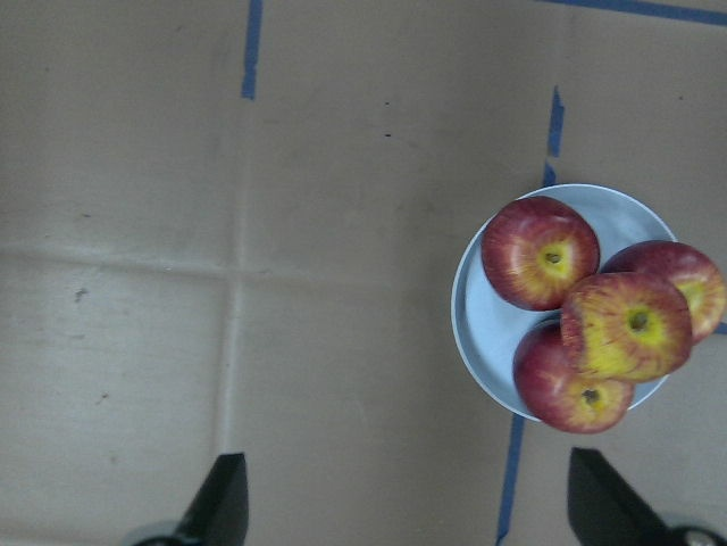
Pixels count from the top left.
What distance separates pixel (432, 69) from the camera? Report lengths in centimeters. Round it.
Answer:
40 centimeters
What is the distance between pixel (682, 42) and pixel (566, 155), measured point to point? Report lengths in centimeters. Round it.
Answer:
12 centimeters
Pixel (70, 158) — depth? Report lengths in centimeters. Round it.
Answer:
40 centimeters
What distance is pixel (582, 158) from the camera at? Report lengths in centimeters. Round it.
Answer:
41 centimeters
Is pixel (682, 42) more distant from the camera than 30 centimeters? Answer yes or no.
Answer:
yes
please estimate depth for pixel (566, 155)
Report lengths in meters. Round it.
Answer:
0.40 meters
